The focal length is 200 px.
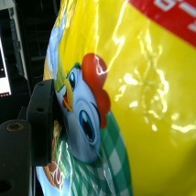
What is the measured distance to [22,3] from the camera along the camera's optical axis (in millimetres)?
966

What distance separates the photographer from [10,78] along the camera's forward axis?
1558 mm

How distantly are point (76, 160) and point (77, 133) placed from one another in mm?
14

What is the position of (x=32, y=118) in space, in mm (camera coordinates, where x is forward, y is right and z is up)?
(91, -31, -10)

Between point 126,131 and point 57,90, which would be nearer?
point 126,131

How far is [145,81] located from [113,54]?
1.5cm

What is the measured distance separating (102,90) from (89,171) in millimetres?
37

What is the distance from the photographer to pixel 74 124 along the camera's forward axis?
9.0cm

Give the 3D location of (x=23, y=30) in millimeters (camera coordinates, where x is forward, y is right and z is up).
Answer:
(1169, -461, 418)

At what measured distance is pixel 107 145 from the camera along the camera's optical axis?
7.0 centimetres

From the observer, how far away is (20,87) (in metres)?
1.930

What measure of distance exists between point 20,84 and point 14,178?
6.623 feet

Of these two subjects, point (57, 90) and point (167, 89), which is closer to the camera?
point (167, 89)

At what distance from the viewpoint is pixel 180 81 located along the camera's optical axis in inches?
2.07

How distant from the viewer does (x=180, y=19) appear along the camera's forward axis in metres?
0.052

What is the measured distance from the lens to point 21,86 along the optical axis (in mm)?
1933

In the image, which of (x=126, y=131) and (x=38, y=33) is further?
(x=38, y=33)
